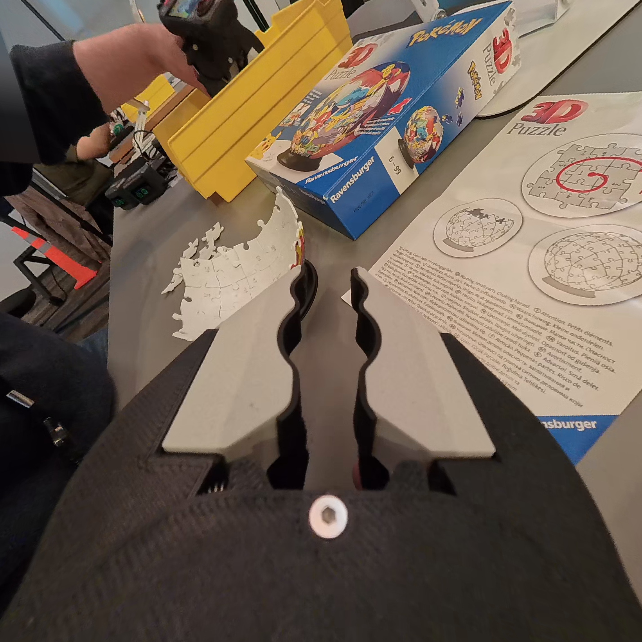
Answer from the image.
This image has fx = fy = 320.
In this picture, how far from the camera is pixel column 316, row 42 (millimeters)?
379 millimeters

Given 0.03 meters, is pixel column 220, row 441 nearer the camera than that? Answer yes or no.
no

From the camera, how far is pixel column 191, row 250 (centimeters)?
41.1 centimeters

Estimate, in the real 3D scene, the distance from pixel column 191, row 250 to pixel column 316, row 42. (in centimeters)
31.0 centimeters

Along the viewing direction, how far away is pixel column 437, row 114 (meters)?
0.221 meters

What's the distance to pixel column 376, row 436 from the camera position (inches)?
2.9 inches

